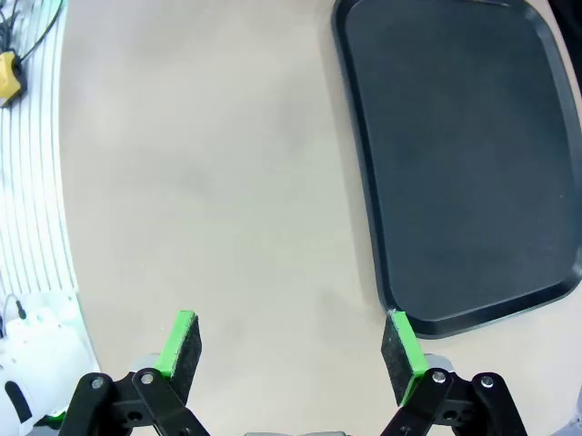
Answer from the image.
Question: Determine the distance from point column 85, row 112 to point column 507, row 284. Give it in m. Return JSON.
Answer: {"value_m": 0.467}

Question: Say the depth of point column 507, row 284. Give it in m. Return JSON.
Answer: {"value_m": 0.277}

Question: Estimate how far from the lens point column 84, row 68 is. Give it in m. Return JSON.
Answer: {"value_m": 0.276}

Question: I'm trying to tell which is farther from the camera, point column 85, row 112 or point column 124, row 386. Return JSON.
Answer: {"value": "point column 85, row 112"}

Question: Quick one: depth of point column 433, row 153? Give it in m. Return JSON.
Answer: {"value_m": 0.270}

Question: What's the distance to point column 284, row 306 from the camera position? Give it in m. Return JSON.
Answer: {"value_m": 0.289}

